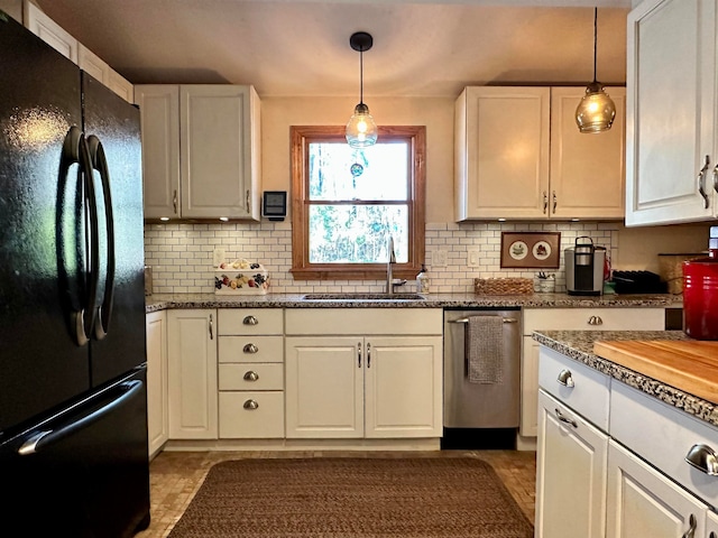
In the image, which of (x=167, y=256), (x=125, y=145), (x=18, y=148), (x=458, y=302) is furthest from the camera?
(x=167, y=256)

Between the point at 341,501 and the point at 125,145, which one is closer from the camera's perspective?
the point at 125,145

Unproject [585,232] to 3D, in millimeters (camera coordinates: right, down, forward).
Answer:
(1636, -264, 3049)

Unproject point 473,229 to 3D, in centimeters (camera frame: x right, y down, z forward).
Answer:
(84, -29, 308)

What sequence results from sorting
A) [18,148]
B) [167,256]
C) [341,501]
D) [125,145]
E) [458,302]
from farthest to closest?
[167,256]
[458,302]
[341,501]
[125,145]
[18,148]

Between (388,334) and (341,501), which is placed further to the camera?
(388,334)

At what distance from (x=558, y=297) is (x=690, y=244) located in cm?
125

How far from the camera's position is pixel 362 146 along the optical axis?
243cm

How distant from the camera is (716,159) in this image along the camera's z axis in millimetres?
1077

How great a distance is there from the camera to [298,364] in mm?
2490

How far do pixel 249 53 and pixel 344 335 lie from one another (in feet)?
5.87

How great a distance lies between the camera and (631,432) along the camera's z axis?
3.14 ft

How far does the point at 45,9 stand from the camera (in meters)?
2.16

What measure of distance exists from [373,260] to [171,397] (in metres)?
1.58

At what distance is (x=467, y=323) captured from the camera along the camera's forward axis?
2.48 m

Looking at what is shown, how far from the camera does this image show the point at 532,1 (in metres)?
1.80

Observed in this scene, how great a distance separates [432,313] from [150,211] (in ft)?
6.28

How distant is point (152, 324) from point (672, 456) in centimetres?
228

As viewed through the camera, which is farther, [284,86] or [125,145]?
[284,86]

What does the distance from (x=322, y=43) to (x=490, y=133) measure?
119 centimetres

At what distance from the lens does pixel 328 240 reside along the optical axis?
3.11 m

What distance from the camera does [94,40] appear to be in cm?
243

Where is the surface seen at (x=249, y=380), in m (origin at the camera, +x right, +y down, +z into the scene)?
(-0.65, 0.66, 2.49)
